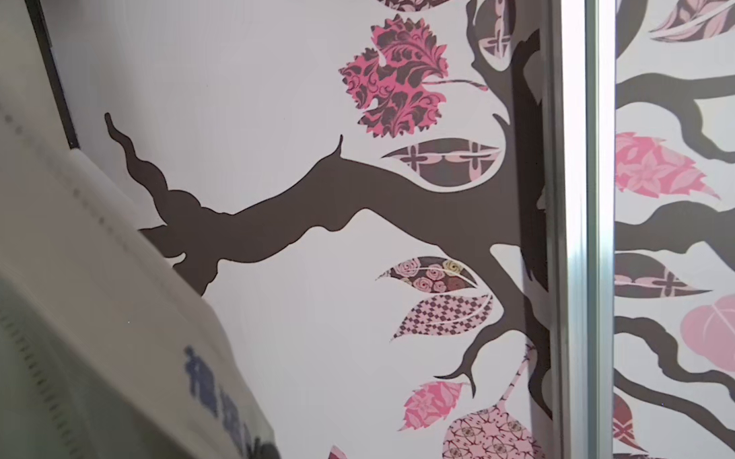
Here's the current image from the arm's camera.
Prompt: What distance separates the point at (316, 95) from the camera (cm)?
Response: About 38.5 centimeters

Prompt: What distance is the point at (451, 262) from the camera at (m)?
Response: About 0.419 meters

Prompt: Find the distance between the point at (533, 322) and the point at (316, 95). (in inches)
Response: About 9.9 inches

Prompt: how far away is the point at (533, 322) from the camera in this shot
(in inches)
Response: About 16.8 inches

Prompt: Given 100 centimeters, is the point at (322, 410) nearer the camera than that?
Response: Yep

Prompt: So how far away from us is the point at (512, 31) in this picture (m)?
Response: About 0.352 meters

